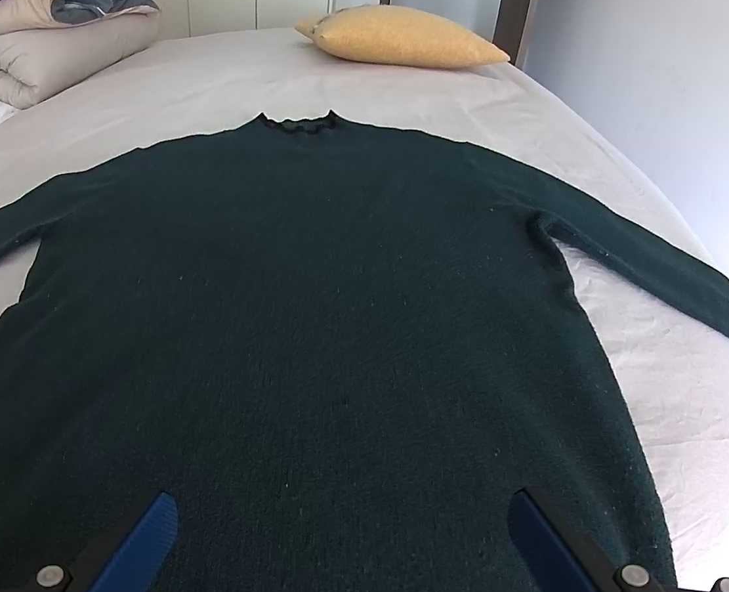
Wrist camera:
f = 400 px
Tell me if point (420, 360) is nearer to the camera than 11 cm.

No.

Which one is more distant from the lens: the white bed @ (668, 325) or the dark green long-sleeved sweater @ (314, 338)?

The white bed.

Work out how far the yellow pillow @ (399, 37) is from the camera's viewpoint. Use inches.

Roughly 28.5 in.

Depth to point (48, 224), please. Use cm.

Roughly 28.5 cm.

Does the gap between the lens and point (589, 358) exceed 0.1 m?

Yes.

